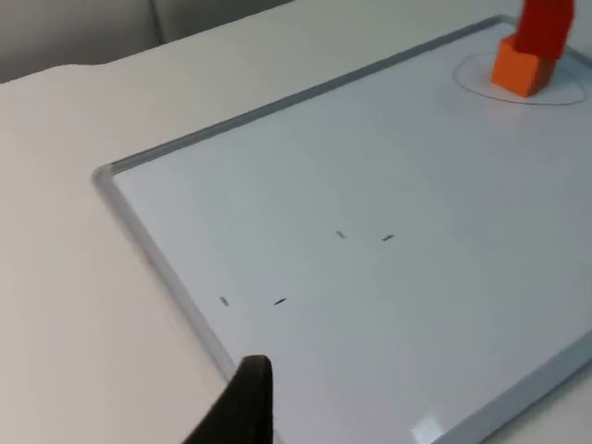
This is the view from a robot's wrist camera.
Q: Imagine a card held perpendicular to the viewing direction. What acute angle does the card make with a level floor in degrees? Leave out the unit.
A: 44
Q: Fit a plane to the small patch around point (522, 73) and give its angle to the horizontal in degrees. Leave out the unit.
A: 88
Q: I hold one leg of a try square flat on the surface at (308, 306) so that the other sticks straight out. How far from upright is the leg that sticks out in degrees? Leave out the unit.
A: 0
